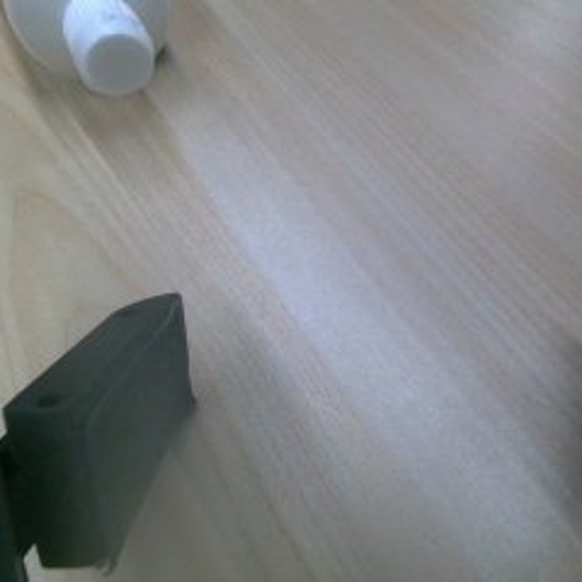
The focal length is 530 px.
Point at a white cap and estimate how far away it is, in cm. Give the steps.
Position in the image: (103, 30)
Edges: (69, 47), (151, 47)
Size in pixels = 151 - 69 = 82 px
Actual size: about 2.1 cm
Depth = focal length * actual size / size in pixels = 530 * 2.1 / 82 = 13.6 cm
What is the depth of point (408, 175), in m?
0.132
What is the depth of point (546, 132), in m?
0.139
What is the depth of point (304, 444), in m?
0.103
